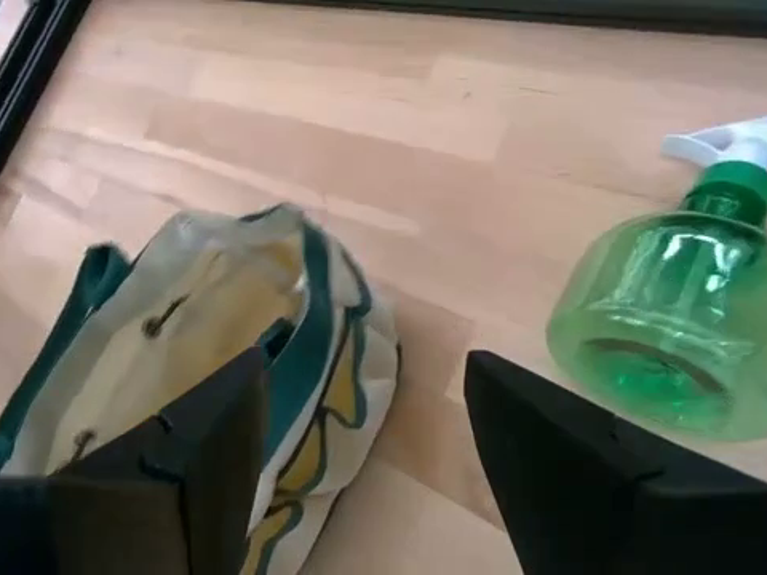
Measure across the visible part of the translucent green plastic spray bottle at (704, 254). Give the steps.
Actual size: about 15.1 cm
Edge pixels: (660, 422), (739, 124)
Apparent size = sqrt((739 - 660)^2 + (422 - 124)^2) = 308 px
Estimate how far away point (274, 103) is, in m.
0.411
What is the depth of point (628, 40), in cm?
30.0
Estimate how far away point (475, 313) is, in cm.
29.6
